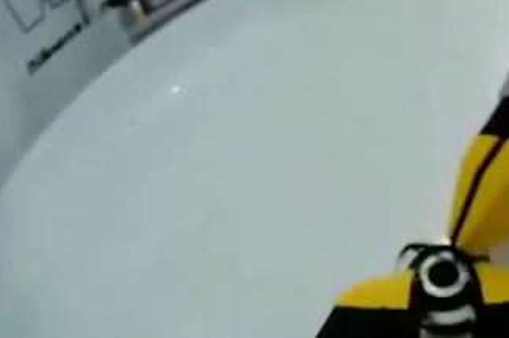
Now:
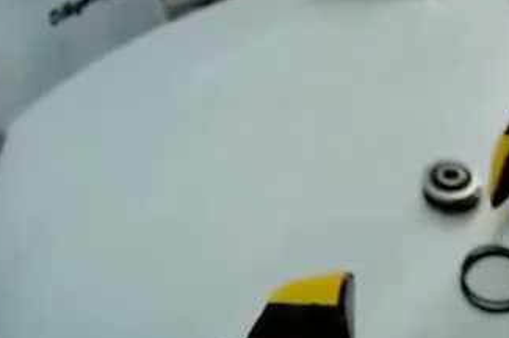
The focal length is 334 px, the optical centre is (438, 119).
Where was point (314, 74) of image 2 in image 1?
[258, 90]
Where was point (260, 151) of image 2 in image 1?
[188, 224]
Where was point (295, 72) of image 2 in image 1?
[237, 92]
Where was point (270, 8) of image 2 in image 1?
[227, 11]
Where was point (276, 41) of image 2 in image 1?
[225, 51]
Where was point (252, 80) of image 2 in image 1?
[191, 112]
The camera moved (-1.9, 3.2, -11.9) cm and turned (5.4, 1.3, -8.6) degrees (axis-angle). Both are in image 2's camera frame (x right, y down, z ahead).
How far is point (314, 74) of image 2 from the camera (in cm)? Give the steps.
Same point in image 1: (258, 90)
Lens distortion: too large to triangulate
Depth ≈ 41.6 cm
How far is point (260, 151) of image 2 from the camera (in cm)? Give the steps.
Same point in image 1: (188, 224)
Lens distortion: too large to triangulate
Depth ≈ 28.2 cm
